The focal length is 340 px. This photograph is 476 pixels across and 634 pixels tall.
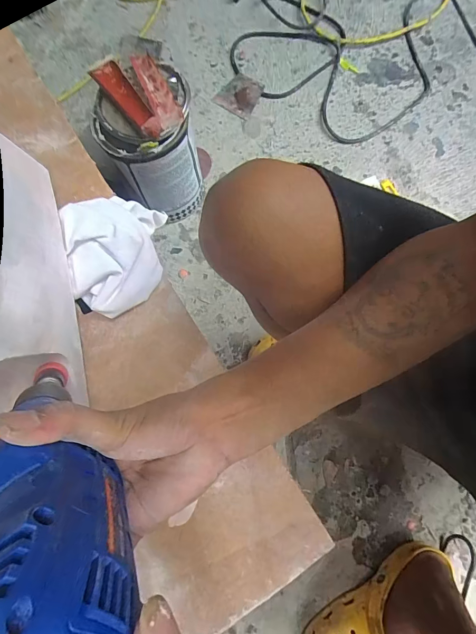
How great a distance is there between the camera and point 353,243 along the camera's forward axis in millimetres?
263

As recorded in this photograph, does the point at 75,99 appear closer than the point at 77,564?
No

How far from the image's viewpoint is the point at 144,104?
21.10 inches

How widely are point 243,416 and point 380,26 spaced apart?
1.064 meters

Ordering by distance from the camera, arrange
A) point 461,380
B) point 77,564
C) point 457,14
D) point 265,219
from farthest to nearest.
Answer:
point 457,14 → point 461,380 → point 265,219 → point 77,564

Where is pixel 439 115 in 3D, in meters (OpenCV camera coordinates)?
(0.459, -0.460, 0.776)

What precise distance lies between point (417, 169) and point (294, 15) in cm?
47.3

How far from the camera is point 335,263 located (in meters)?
0.263

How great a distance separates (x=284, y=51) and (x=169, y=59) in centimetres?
27.6

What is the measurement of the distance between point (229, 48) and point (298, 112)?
0.238 meters

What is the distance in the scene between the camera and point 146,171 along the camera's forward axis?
1.853 feet

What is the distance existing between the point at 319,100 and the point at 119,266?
0.665m

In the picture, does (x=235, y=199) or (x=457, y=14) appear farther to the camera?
(x=457, y=14)

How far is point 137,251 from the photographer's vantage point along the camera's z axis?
39.9 centimetres

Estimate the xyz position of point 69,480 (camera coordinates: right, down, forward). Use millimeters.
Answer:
(-78, 76, 159)

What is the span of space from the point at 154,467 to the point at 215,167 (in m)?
0.666

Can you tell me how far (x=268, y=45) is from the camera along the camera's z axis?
0.816m

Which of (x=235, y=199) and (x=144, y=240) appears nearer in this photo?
(x=235, y=199)

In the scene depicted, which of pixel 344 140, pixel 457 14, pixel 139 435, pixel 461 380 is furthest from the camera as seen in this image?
pixel 457 14

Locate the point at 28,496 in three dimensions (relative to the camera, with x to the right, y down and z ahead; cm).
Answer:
(-8.7, 7.5, 14.1)

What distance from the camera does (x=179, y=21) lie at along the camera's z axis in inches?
32.41

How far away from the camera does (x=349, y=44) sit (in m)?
0.810

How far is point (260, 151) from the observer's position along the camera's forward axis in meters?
0.762
